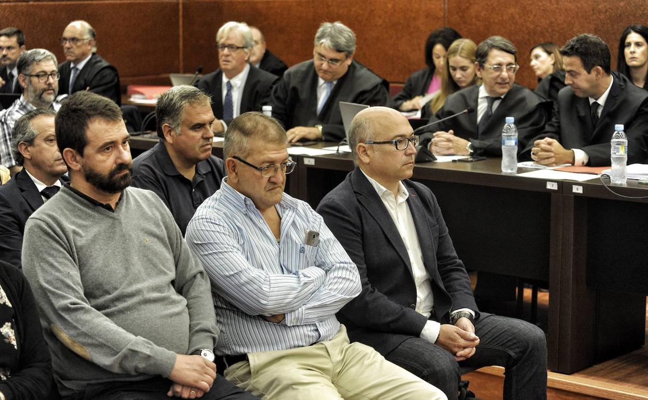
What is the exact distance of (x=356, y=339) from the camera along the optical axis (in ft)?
7.98

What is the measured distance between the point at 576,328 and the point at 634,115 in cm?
97

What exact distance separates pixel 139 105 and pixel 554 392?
4.41m

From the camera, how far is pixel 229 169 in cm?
224

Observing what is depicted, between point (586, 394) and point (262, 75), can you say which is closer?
point (586, 394)

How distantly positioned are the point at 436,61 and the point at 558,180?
2766mm

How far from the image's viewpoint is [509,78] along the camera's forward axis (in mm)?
3984

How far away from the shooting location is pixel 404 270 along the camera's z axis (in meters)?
2.48

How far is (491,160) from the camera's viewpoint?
12.2 feet

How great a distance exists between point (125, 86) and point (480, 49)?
172 inches

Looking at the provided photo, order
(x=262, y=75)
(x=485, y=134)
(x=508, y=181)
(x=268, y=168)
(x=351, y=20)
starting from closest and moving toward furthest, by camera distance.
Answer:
(x=268, y=168), (x=508, y=181), (x=485, y=134), (x=262, y=75), (x=351, y=20)

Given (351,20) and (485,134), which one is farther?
(351,20)

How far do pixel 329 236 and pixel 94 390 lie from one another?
2.42 ft

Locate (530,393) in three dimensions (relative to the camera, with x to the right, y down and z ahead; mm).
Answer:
(602, 563, 2494)

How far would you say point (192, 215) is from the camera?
8.86ft

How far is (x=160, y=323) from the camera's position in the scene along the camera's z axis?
1953mm

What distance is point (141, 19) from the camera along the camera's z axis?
770 cm

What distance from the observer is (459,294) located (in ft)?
8.44

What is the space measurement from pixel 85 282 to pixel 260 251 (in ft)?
1.51

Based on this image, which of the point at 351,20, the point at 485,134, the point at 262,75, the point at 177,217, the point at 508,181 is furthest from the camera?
the point at 351,20

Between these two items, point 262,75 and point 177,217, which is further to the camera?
point 262,75

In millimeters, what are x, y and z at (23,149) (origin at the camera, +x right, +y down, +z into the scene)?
(-948, -158, 2705)

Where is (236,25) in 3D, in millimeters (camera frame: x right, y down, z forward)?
(-527, -1052, 5160)
